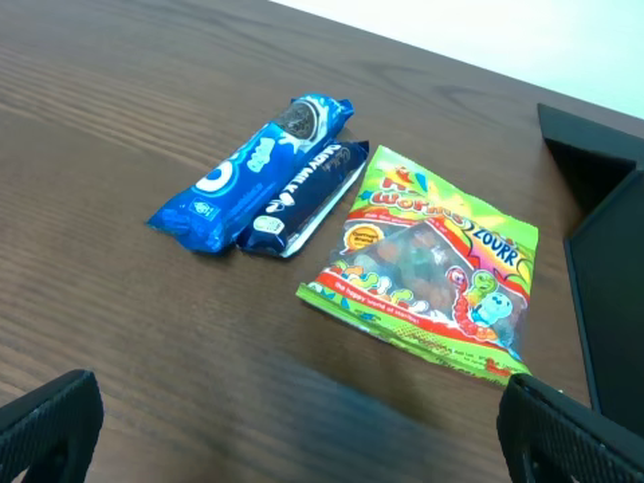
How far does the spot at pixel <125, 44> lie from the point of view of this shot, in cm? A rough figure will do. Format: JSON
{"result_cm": 41}

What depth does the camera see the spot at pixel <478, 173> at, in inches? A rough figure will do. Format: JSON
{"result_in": 16}

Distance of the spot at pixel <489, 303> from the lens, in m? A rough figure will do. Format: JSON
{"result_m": 0.28}

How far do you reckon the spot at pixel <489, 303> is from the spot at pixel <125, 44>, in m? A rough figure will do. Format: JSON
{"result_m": 0.39}

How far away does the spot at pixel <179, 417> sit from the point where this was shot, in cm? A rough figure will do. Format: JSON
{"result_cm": 20}

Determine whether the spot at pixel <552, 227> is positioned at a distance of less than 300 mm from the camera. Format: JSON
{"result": false}

